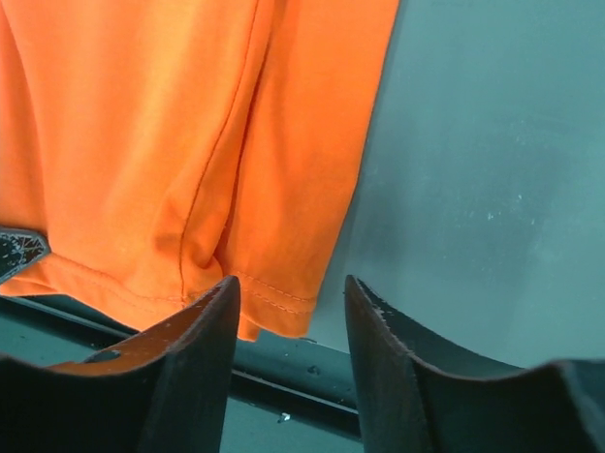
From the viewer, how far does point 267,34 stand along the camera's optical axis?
5.45 inches

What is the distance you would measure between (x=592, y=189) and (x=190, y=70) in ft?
0.505

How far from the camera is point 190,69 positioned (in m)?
0.146

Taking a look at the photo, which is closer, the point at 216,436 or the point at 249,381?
the point at 216,436

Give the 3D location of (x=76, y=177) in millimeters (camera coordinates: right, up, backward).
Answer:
(-105, 23, -175)

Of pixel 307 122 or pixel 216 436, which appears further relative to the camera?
pixel 307 122

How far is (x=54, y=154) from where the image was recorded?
0.584ft

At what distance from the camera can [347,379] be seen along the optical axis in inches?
6.97

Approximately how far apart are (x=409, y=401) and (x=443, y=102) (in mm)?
112

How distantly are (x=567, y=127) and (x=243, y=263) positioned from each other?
131mm

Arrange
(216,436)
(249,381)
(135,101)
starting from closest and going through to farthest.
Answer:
(216,436) → (135,101) → (249,381)

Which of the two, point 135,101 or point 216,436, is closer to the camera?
point 216,436

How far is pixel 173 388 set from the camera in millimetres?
68

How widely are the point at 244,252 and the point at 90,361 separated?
0.092 meters

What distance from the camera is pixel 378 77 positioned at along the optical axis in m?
0.143

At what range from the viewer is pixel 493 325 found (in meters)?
0.151

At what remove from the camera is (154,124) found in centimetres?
15.5

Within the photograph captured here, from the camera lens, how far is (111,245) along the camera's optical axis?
0.562ft

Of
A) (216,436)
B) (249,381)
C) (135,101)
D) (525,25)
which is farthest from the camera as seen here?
(249,381)

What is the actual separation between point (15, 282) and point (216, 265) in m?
0.117

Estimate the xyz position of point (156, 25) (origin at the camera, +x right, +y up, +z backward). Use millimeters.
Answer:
(-58, 80, -151)

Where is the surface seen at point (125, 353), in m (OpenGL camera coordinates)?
(-0.035, -0.025, -0.073)

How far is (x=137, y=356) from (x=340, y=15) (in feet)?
0.429
